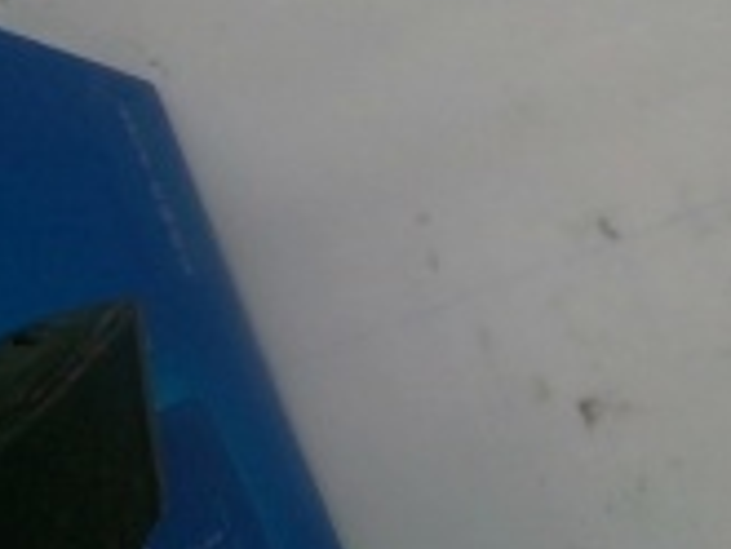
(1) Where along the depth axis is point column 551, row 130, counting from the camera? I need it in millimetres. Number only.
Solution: 254
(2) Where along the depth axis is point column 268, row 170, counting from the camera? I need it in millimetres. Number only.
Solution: 275
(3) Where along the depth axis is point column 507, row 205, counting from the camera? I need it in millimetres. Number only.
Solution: 258
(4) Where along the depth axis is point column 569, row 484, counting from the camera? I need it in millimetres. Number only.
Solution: 258
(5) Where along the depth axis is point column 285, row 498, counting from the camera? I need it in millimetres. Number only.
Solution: 253
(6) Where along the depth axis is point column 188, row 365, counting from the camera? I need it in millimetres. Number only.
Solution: 233
